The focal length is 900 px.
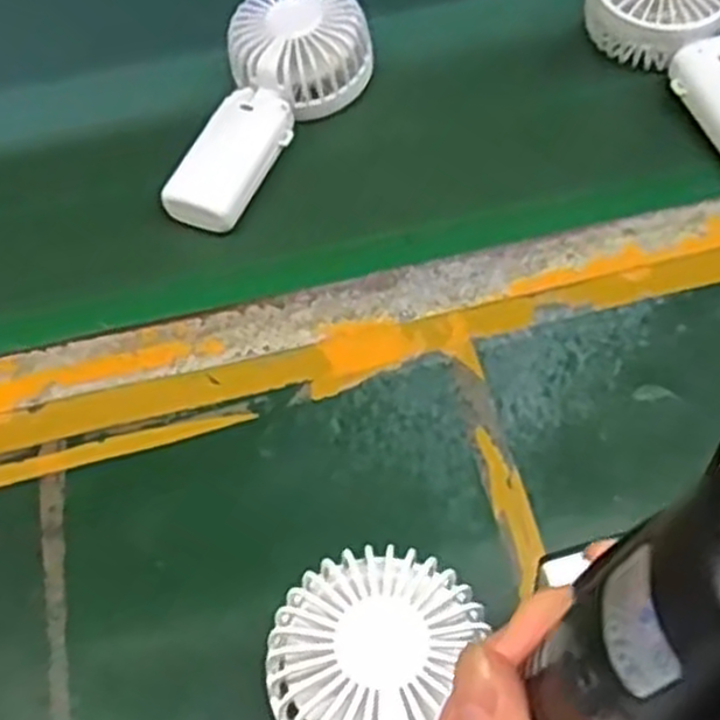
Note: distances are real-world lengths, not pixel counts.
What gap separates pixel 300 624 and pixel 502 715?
0.163 metres

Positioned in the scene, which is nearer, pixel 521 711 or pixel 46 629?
pixel 521 711

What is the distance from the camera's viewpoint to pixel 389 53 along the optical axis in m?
0.603

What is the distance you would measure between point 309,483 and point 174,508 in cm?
6.6

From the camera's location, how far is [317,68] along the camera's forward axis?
1.842 feet

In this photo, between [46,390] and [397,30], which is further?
[397,30]

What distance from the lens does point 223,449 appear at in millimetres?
447

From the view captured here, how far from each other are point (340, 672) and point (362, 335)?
0.666ft

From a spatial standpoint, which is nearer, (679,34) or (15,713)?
(15,713)

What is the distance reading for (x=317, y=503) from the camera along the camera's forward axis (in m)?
0.425

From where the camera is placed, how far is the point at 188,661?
0.387 metres

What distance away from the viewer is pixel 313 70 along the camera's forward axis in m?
0.562

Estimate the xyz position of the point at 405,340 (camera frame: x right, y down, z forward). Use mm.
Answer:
(24, -10, 475)

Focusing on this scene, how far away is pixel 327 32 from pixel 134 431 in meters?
0.267

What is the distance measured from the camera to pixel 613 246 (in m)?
0.497

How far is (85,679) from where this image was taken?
389mm

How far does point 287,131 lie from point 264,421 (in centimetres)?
19.3

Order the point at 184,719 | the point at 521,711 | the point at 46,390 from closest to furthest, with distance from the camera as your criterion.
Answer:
the point at 521,711
the point at 184,719
the point at 46,390

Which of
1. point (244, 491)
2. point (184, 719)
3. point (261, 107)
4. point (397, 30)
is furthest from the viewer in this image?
point (397, 30)

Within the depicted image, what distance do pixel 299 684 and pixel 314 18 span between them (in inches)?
15.75

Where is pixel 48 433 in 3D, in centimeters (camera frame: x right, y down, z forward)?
(-15.8, 3.8, 46.0)

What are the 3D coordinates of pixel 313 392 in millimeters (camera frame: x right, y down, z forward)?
(-24, 17, 462)

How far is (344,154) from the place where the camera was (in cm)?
57.0
